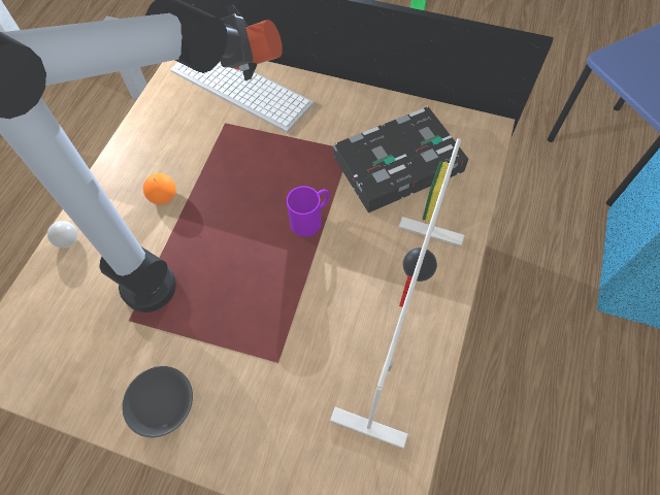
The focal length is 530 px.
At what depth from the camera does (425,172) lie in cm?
133.6

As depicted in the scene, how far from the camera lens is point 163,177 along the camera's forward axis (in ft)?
4.36

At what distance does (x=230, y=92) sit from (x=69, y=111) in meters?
1.34

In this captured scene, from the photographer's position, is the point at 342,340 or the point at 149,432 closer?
the point at 149,432

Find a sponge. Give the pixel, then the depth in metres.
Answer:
[435, 191], 1.002 metres

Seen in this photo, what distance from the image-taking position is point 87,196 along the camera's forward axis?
2.894 feet

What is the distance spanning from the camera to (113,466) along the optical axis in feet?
5.72

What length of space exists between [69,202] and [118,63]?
0.803 feet

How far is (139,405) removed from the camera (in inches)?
44.09

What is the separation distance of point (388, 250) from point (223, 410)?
53.1 cm

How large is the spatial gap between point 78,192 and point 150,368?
1.422 feet

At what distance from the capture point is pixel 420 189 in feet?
4.50

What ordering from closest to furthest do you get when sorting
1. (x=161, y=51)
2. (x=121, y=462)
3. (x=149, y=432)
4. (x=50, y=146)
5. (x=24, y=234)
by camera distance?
(x=50, y=146) < (x=161, y=51) < (x=149, y=432) < (x=121, y=462) < (x=24, y=234)

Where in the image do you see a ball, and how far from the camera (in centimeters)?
[426,267], 101.2 centimeters

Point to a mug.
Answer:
(304, 204)

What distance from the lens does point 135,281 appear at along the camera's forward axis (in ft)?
3.62

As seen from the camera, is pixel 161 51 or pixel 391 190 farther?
pixel 391 190

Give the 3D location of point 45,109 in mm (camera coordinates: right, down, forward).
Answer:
(-399, -193, 744)

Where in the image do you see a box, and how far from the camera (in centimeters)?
[397,158], 135.9 centimeters

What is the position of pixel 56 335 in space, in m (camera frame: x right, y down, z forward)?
(-0.624, 0.201, 1.210)

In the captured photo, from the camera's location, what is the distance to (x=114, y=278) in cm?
113.4
